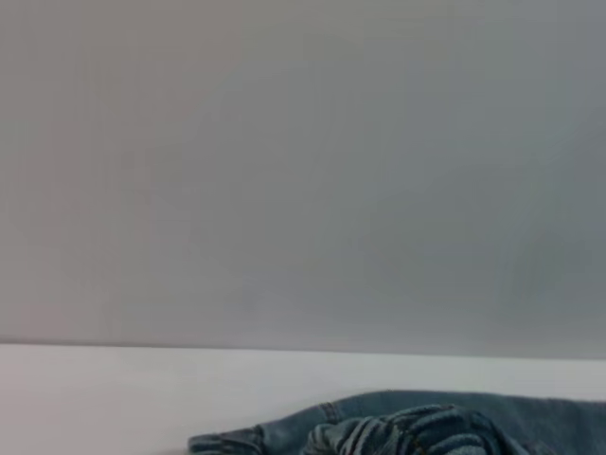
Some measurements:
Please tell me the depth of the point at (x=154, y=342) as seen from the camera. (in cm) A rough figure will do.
around 40 centimeters

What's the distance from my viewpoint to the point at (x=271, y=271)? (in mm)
around 380 millimeters

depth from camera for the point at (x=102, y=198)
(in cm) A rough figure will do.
around 34 centimeters

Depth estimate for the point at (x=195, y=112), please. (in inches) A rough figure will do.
around 12 inches

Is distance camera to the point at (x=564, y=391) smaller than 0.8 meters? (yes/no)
yes

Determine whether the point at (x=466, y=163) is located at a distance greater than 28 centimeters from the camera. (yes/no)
yes

